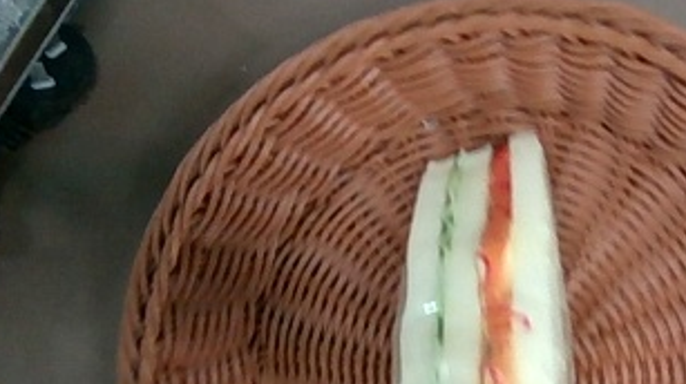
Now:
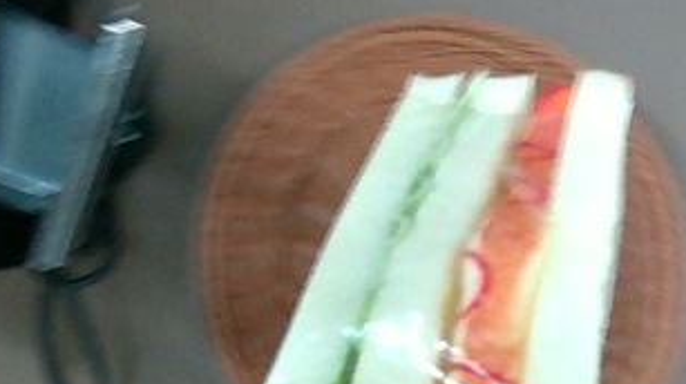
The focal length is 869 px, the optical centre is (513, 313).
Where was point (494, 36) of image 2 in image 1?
out of view
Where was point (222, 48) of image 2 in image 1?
out of view
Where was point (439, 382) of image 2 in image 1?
moved
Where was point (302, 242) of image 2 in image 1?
[295, 299]
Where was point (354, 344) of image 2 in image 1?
moved
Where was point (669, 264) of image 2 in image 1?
out of view
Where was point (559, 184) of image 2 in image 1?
moved
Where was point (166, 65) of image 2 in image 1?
out of view
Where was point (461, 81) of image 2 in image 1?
moved
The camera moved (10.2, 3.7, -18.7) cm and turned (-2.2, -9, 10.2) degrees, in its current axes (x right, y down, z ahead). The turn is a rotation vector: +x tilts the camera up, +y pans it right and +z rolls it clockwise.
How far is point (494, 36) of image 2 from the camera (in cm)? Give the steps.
In image 1: out of view, so can't triangulate
Estimated depth ≈ 46.9 cm
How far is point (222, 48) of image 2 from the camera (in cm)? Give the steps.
In image 1: out of view, so can't triangulate
Estimated depth ≈ 55.6 cm
